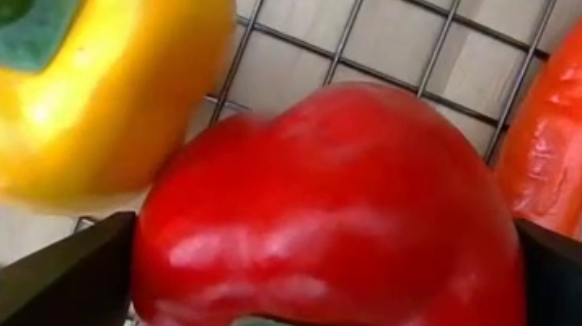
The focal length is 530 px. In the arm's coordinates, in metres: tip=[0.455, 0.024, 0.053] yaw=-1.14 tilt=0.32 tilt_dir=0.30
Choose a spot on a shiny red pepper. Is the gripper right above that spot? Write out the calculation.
Shiny red pepper: pixel (326, 259)
Spot straight below the gripper: (306, 244)
Error right in the picture ≈ -0.001 m
Error up in the picture ≈ 0.004 m
Picture right, in the arm's axes = (cos(yaw), sin(yaw)) = (cos(-1.14), sin(-1.14)) = (0.418, -0.909)
Picture up, in the arm's axes = (-sin(yaw), cos(yaw)) = (0.909, 0.418)
Move = error right * picture right + error up * picture up = -0.001 * (0.418, -0.909) + 0.004 * (0.909, 0.418) = (0.003, 0.003) m
Target = tip + move = (0.455, 0.024) + (0.003, 0.003) = (0.458, 0.027) m
Distance to move = sqrt(0.003^2 + 0.003^2) = 0.004 m
Lined up (within 0.02 m)? 0.004 < 0.02, so yes
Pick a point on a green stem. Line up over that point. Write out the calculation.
Green stem: pixel (18, 17)
Spot straight below the gripper: (306, 244)
Error right in the picture ≈ -0.051 m
Error up in the picture ≈ 0.043 m
Picture right, in the arm's axes = (cos(yaw), sin(yaw)) = (cos(-1.14), sin(-1.14)) = (0.418, -0.909)
Picture up, in the arm's axes = (-sin(yaw), cos(yaw)) = (0.909, 0.418)
Move = error right * picture right + error up * picture up = -0.051 * (0.418, -0.909) + 0.043 * (0.909, 0.418) = (0.018, 0.064) m
Target = tip + move = (0.455, 0.024) + (0.018, 0.064) = (0.473, 0.088) m
Distance to move = sqrt(0.018^2 + 0.064^2) = 0.066 m
Lined up before moving (within 0.02 m)? 0.066 >= 0.02, so no
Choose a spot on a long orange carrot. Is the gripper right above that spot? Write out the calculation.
Long orange carrot: pixel (571, 113)
Spot straight below the gripper: (306, 244)
Error right in the picture ≈ 0.079 m
Error up in the picture ≈ 0.029 m
Picture right, in the arm's axes = (cos(yaw), sin(yaw)) = (cos(-1.14), sin(-1.14)) = (0.418, -0.909)
Picture up, in the arm's axes = (-sin(yaw), cos(yaw)) = (0.909, 0.418)
Move = error right * picture right + error up * picture up = 0.079 * (0.418, -0.909) + 0.029 * (0.909, 0.418) = (0.059, -0.060) m
Target = tip + move = (0.455, 0.024) + (0.059, -0.060) = (0.514, -0.036) m
Distance to move = sqrt(0.059^2 + (-0.060)^2) = 0.084 m
Lined up (within 0.02 m)? 0.084 >= 0.02, so no
